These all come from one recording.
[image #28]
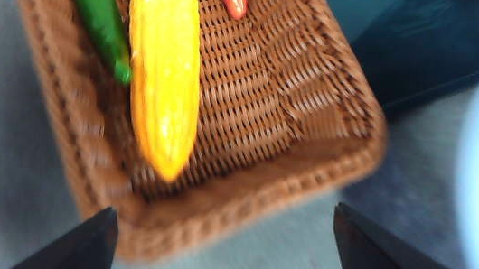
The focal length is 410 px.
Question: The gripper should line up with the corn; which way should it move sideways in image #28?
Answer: left

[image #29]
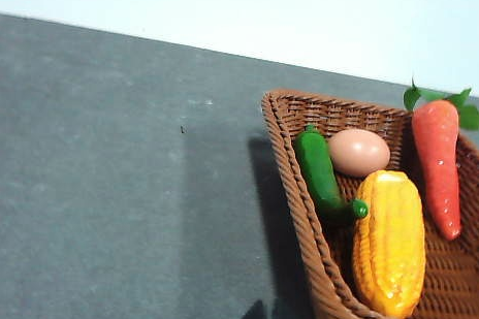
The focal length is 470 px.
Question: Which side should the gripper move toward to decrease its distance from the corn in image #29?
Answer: right

